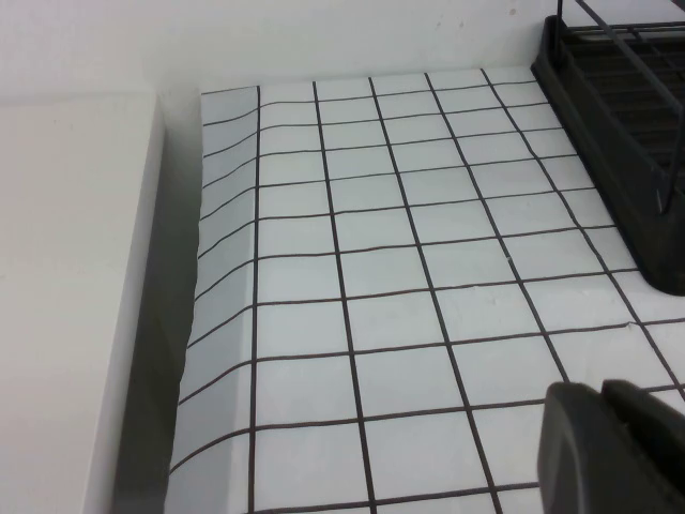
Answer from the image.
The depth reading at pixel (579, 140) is 17.0 in.
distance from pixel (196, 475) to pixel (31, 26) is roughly 14.8 in
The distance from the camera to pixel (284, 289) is 13.5 in.
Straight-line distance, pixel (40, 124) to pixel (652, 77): 16.2 in.
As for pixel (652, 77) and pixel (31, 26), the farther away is pixel (31, 26).
